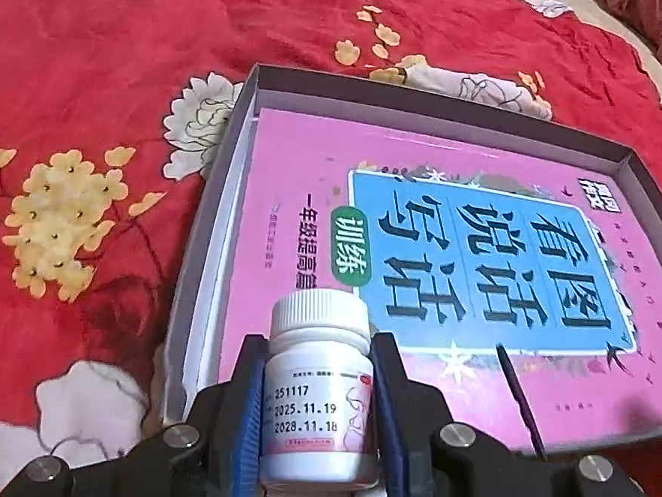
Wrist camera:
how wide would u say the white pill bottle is 0.024 meters
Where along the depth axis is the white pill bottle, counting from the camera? 0.096 meters
